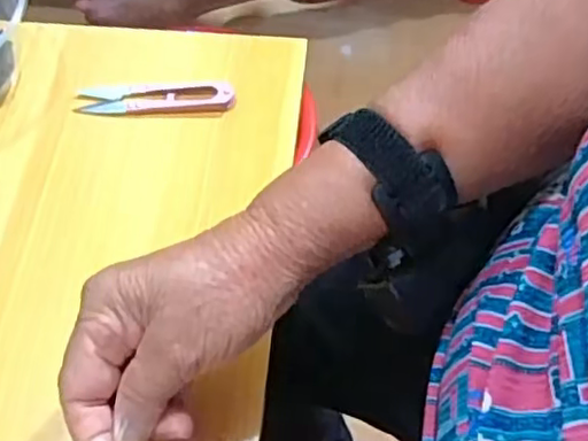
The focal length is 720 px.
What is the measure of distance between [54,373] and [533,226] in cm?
25.2

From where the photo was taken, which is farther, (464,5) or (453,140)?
(464,5)

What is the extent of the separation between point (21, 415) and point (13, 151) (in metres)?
0.170

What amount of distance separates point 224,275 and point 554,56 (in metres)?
0.163

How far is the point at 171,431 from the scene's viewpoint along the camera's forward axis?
12.33 inches

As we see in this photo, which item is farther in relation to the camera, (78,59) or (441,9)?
(441,9)

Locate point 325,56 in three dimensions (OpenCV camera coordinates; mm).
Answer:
(51, -267, 1175)

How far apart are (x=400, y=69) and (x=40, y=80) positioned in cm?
81.8

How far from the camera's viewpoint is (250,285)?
302 mm

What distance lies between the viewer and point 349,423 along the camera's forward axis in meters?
0.821

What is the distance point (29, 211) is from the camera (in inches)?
16.74

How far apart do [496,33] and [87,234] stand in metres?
0.251

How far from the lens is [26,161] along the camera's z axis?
44.1 cm

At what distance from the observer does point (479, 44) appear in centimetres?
30.7

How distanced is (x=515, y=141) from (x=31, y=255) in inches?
10.71

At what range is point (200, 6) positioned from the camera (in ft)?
3.760

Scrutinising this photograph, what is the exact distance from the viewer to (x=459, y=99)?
12.05 inches

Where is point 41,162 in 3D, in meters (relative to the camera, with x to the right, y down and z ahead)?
(-0.157, -0.036, 0.442)

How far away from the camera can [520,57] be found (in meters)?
0.300

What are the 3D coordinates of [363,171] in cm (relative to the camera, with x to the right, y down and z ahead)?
(3.0, -2.1, 30.8)

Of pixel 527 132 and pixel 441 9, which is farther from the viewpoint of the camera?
pixel 441 9

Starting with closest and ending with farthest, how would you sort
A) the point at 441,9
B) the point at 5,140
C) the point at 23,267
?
1. the point at 23,267
2. the point at 5,140
3. the point at 441,9

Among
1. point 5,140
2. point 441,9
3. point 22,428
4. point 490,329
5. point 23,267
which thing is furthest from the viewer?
point 441,9
